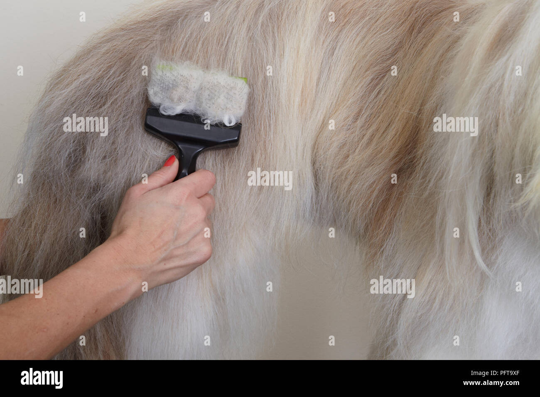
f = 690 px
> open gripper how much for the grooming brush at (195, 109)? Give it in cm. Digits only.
9.3
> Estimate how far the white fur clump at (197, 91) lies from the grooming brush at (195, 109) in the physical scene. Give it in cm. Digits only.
1.9
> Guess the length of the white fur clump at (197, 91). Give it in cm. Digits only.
10.1
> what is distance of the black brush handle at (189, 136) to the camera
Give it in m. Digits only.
0.716
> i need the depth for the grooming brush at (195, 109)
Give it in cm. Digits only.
72.1
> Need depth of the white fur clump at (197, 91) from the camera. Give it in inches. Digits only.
28.4
